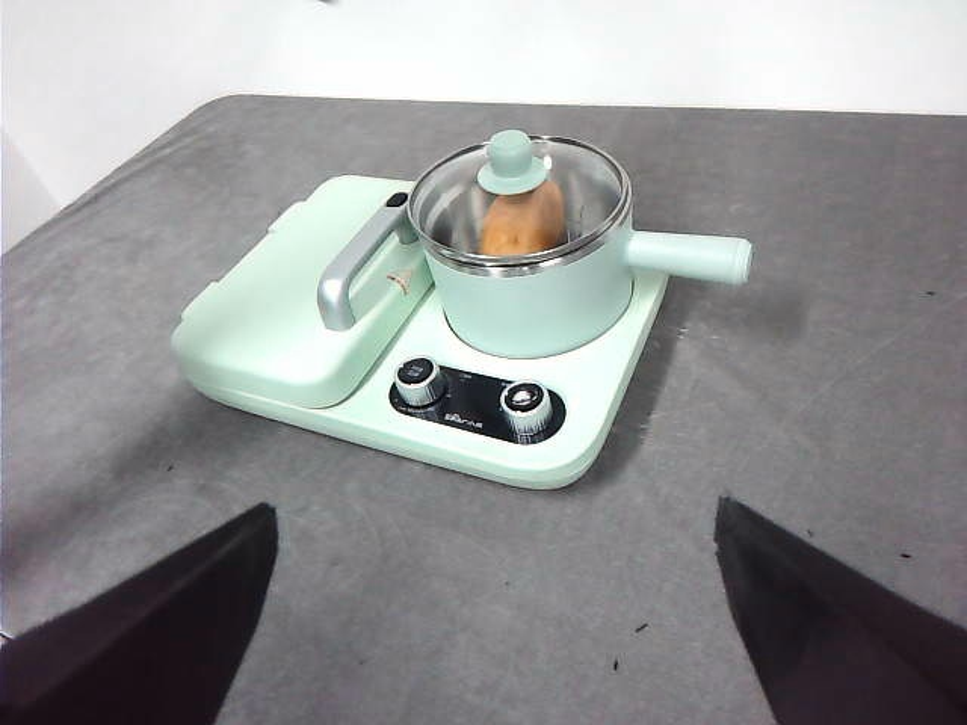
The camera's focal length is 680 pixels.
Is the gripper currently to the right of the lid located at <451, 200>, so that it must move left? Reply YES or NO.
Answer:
YES.
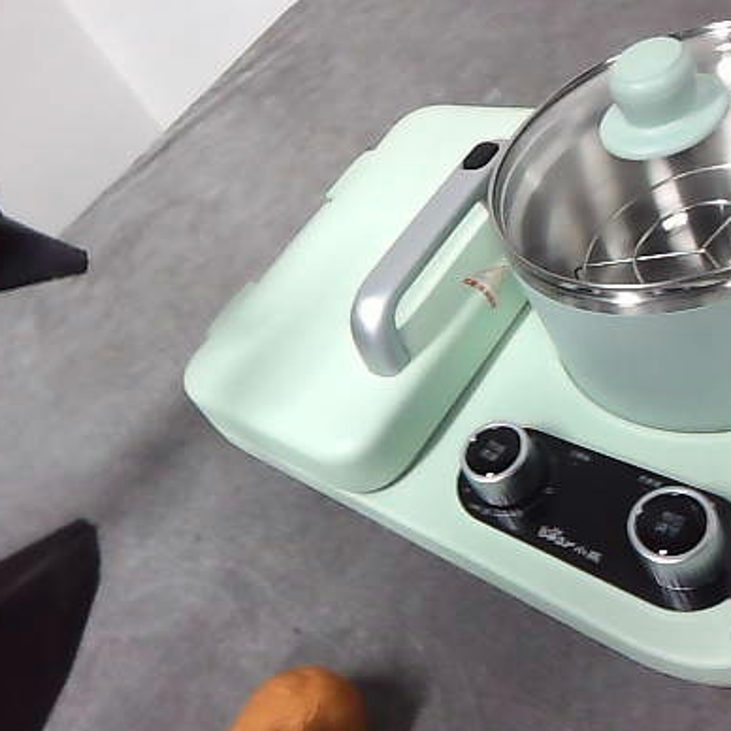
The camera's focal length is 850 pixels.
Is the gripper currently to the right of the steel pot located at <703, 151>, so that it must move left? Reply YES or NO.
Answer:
NO.
